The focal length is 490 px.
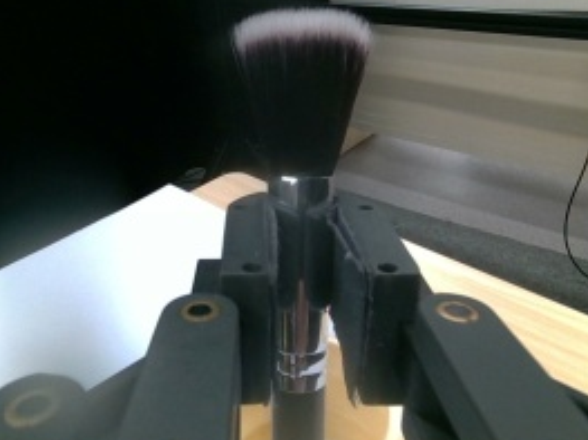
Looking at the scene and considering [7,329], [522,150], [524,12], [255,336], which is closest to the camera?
[255,336]

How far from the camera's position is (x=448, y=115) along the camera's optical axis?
150.3 centimetres

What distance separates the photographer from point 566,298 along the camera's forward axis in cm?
136.1

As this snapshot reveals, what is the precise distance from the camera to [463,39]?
4.472ft

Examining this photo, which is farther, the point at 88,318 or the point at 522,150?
the point at 522,150

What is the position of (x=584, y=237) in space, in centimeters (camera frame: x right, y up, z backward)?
(83.1, -5.0, -146.0)

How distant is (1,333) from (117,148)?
0.604 metres

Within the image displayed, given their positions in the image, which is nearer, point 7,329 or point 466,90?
point 7,329

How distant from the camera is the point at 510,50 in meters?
1.306

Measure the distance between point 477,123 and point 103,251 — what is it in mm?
1255

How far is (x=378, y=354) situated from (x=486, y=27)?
1006mm

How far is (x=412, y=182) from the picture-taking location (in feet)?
6.224

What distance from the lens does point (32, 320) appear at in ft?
1.337

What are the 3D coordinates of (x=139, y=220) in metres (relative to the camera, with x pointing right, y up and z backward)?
(-0.174, 0.000, -0.532)

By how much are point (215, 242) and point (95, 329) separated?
144mm

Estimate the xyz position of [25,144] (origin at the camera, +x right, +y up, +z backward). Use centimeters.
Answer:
(-46.0, 13.0, -79.0)

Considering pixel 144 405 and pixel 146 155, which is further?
pixel 146 155

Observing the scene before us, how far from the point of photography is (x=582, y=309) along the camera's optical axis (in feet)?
4.345

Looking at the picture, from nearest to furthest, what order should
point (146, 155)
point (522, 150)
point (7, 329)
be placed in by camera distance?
point (7, 329) → point (146, 155) → point (522, 150)

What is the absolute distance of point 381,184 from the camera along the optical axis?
75.19 inches

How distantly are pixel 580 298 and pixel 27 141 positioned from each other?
1.384 m

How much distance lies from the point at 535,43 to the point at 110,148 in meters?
1.072

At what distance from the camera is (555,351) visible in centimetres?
37.7
